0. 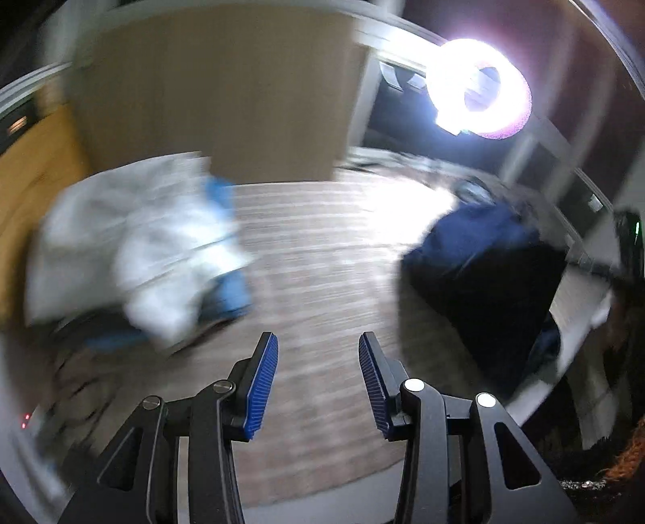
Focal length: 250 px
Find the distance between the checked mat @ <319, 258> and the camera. 41.5 cm
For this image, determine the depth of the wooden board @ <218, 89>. 33.8 cm
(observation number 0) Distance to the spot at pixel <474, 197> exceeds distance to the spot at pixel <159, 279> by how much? 37.5 cm
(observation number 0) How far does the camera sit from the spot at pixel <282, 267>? 39.0 cm
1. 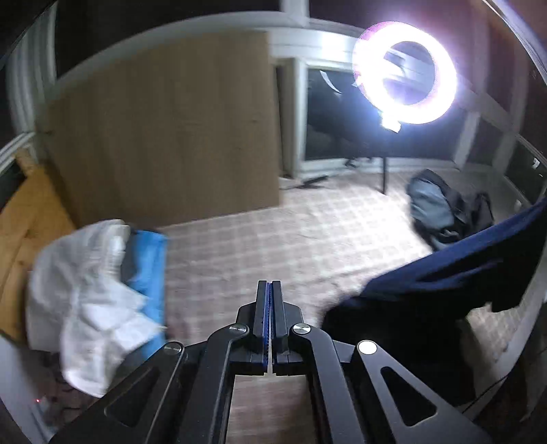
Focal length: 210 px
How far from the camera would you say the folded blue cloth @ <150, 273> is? 28.1 cm
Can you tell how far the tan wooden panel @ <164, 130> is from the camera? 33.3 cm
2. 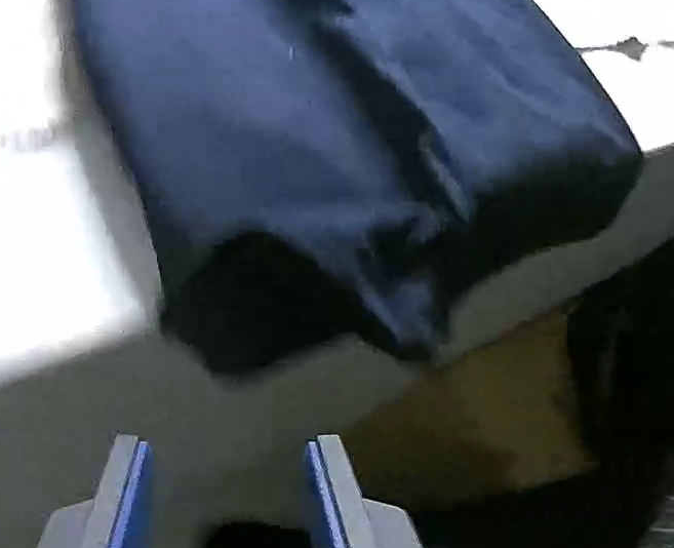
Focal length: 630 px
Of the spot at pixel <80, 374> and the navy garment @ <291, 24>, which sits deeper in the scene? the navy garment @ <291, 24>
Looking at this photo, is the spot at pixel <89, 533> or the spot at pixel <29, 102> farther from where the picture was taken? the spot at pixel <29, 102>
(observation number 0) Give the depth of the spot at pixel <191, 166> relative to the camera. 26.0 cm
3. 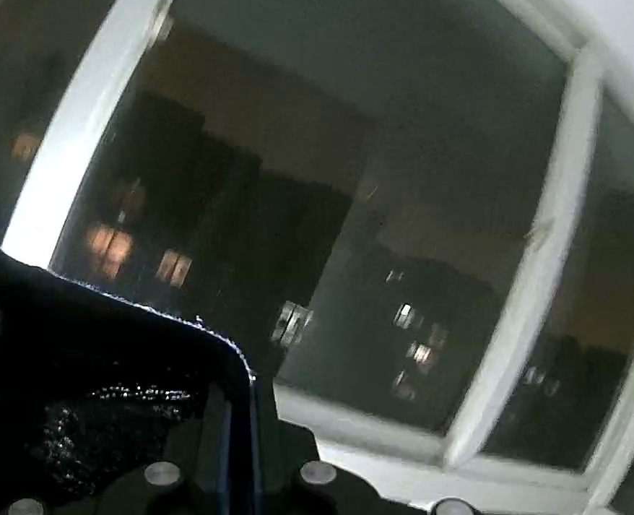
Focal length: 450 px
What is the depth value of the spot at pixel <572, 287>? 92.2 cm
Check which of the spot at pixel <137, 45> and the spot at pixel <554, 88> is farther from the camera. the spot at pixel <554, 88>
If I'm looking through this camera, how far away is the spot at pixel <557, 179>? 88.9 cm
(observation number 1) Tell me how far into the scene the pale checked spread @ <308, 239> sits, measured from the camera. 44.3 cm
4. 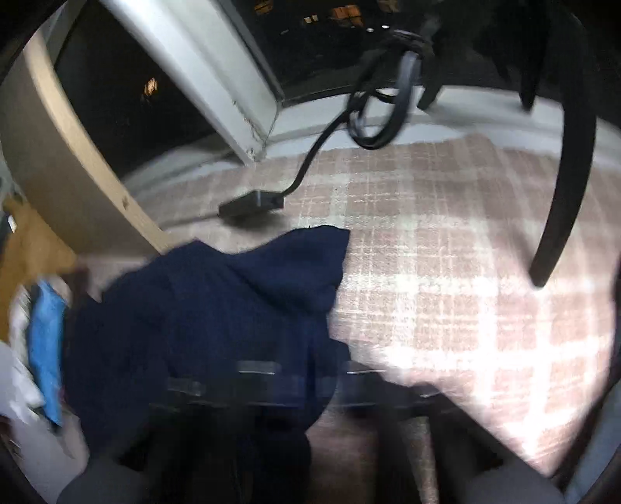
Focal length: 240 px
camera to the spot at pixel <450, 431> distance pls 5.2 cm
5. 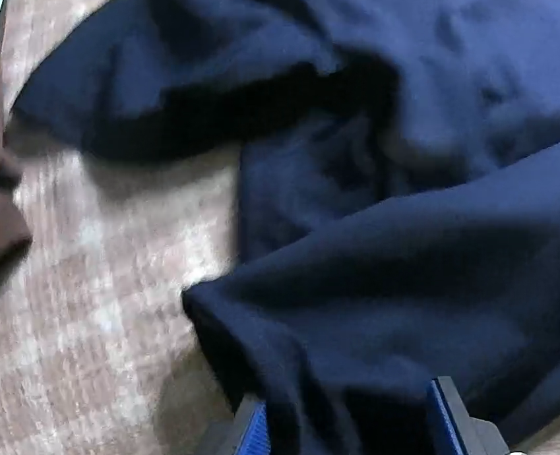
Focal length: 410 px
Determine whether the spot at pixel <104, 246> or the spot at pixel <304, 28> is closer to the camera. the spot at pixel <104, 246>
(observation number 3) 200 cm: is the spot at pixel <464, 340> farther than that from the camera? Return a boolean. false
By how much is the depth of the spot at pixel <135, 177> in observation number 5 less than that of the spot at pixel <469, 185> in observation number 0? 43.1 cm
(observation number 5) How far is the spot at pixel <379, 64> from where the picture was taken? 16.9 cm
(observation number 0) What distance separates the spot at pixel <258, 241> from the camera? 41.3 cm
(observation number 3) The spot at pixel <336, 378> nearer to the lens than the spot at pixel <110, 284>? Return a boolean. false
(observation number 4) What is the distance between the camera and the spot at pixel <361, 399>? 6.8 cm
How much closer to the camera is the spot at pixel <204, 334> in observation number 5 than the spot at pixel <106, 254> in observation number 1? 9.2 cm
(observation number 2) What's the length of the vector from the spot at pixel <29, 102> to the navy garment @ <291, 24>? 10.2 cm
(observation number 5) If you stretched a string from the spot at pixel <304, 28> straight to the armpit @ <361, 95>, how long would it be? 5.3 cm
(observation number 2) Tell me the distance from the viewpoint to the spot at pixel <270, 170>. 19.2 cm
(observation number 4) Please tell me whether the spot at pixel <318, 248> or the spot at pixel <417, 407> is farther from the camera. the spot at pixel <318, 248>
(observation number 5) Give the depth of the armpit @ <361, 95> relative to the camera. 17.1 cm
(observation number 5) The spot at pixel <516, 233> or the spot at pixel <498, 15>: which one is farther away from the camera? the spot at pixel <498, 15>
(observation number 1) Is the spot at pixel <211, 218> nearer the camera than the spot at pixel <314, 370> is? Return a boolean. false
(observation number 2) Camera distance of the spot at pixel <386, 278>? 20.1 cm
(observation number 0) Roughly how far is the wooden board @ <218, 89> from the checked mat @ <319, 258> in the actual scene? 37.1 cm
